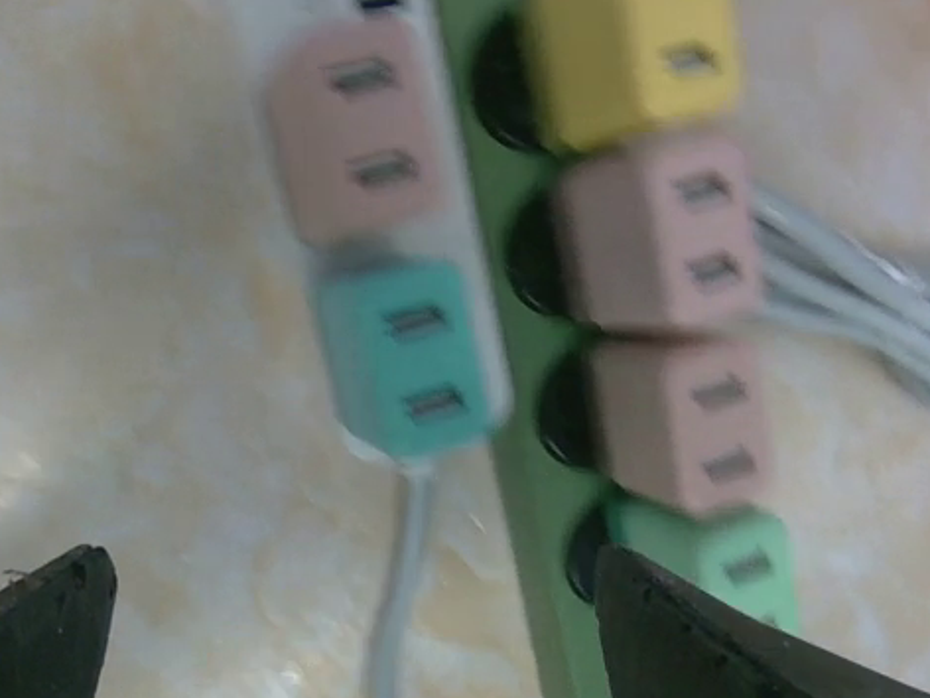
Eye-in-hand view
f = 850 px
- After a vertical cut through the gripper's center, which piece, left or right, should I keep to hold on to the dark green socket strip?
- right
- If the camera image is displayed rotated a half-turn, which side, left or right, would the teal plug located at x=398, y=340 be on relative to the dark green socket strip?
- right
